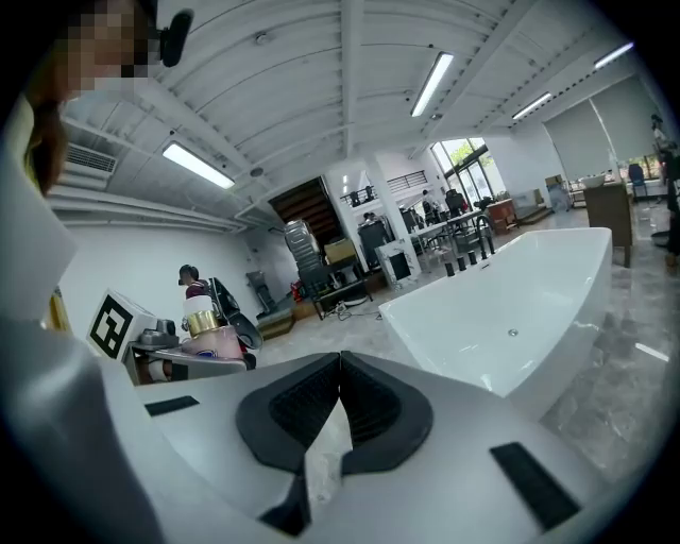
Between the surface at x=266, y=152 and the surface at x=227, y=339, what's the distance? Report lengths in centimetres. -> 286 cm
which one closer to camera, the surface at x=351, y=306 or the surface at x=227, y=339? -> the surface at x=227, y=339
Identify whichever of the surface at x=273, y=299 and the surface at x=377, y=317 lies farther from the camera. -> the surface at x=273, y=299
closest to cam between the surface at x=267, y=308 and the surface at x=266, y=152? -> the surface at x=266, y=152
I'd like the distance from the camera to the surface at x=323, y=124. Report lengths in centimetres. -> 188 cm
